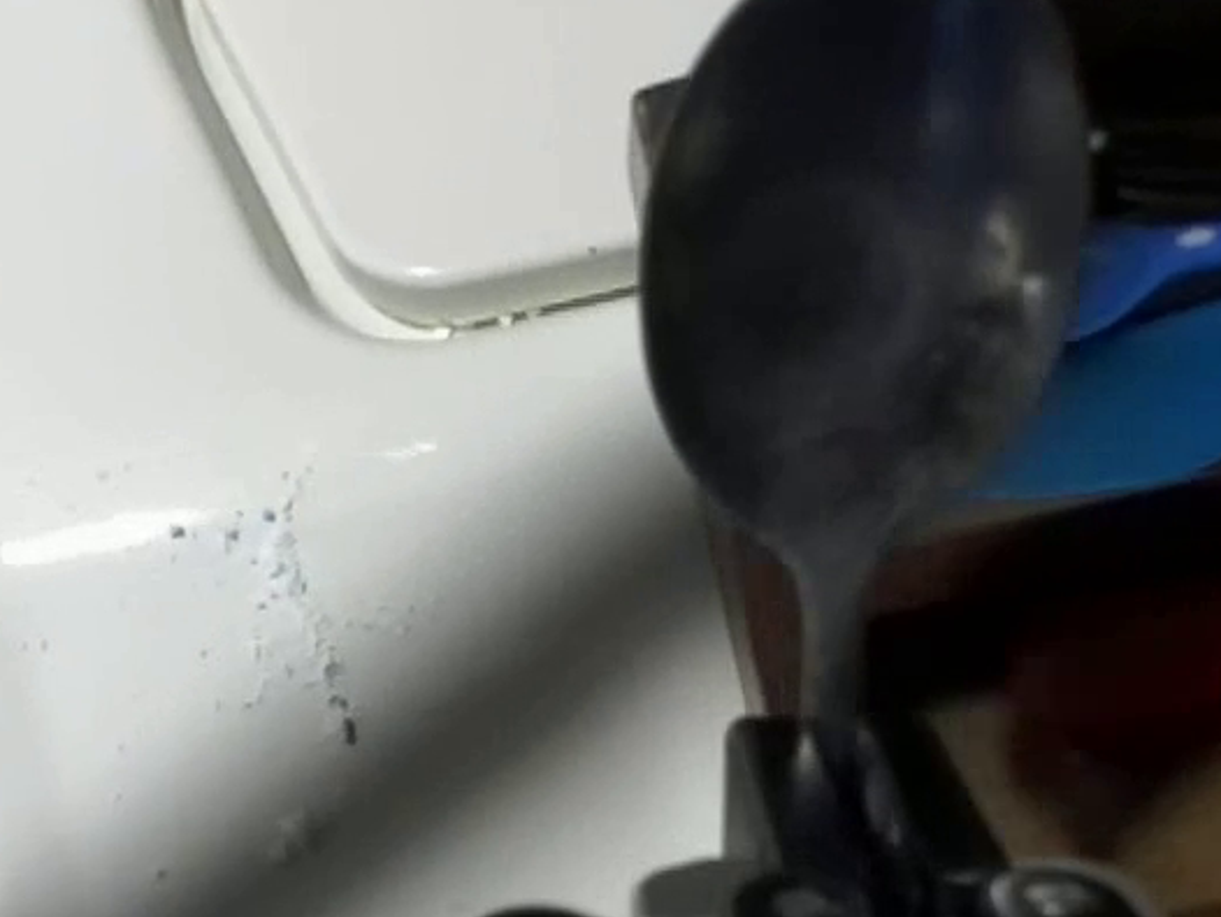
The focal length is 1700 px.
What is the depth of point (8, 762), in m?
0.287
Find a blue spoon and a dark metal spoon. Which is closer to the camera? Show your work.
Blue spoon: at (1178, 391), depth ≈ 26.3 cm
Dark metal spoon: at (867, 182), depth ≈ 14.1 cm
Comparison: 14.1 < 26.3
Answer: dark metal spoon
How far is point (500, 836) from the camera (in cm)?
28.4
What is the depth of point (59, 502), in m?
0.290
